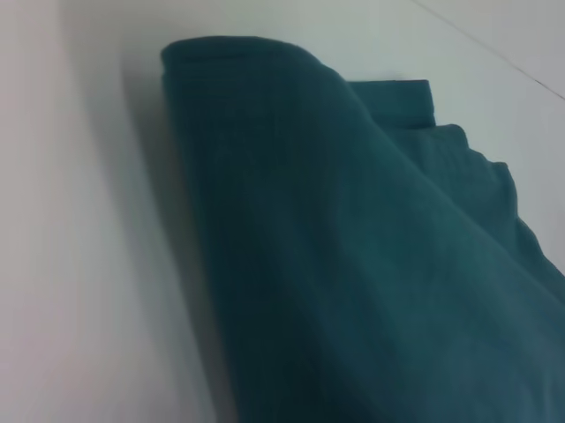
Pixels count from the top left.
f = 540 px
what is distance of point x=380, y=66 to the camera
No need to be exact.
325 mm.

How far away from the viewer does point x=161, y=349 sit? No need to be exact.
181 mm.

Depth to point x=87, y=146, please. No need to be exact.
181 mm.

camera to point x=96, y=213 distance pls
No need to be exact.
177 mm.

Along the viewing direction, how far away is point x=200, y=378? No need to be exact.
188 mm.

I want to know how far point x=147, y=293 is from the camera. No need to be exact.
182 mm.

